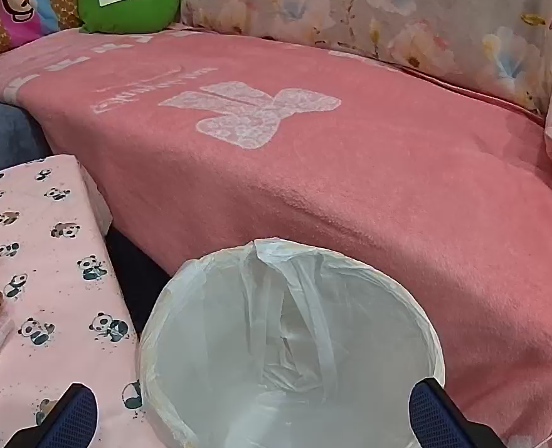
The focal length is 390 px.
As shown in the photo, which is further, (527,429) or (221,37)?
(221,37)

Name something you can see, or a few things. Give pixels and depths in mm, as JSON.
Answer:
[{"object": "pink-blanketed sofa", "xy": [378, 212], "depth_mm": 412}]

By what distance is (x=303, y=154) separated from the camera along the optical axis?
1.607ft

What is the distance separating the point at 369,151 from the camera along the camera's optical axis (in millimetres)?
519

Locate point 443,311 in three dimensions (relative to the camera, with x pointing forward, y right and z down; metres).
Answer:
(0.373, 0.176, 0.086)

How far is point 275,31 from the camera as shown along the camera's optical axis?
1.065m

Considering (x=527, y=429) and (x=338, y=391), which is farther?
(x=338, y=391)

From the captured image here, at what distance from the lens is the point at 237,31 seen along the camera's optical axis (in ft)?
3.760

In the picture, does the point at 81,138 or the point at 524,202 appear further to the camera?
the point at 81,138

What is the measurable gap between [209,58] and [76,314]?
2.323 feet

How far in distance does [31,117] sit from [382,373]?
2.829 ft

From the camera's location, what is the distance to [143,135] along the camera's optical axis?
0.522m

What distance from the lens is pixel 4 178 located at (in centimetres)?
47.9

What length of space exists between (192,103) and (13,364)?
46.7cm

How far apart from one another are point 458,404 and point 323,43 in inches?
37.45

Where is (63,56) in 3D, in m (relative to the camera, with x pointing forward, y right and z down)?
(0.870, -0.557, -0.476)

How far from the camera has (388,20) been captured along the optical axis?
33.97 inches

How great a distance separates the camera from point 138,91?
634 millimetres
